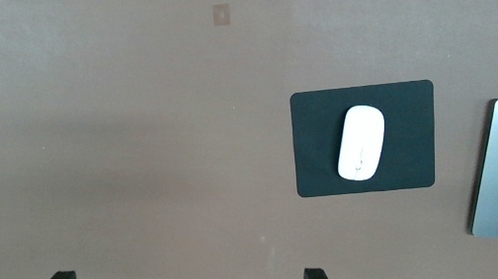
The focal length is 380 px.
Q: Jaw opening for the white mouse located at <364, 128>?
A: 5.7cm
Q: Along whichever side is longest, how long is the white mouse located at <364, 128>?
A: 11.2cm
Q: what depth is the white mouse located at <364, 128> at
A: 55.3cm
